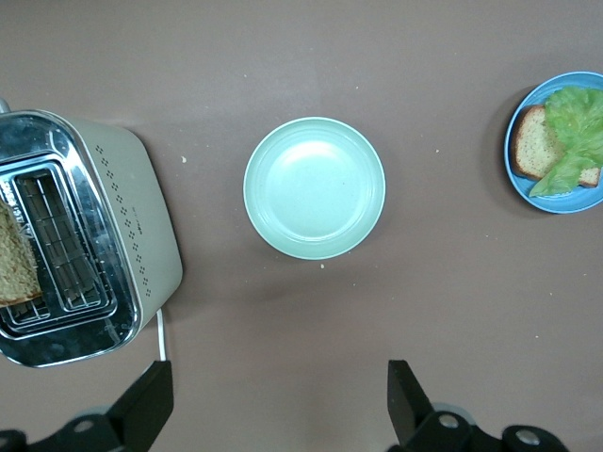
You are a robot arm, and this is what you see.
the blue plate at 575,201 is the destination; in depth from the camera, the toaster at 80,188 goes farther
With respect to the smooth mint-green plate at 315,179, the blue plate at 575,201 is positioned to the right in the frame.
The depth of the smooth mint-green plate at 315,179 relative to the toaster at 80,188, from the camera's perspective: farther.
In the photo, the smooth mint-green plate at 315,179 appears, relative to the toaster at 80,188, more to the right.
